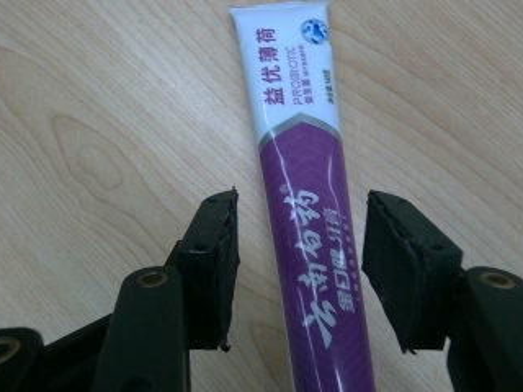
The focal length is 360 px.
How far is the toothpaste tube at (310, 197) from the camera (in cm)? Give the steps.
Actual size ≈ 3.2 cm
Endpoints: (268, 203), (349, 193)
Size in pixels = √((349 - 268)² + (203 - 193)²) = 82 px
Depth = focal length · actual size / size in pixels = 360 · 3.2 / 82 = 14.0 cm
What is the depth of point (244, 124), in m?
0.159
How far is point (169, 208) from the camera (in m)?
0.151
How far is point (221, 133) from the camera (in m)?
0.158
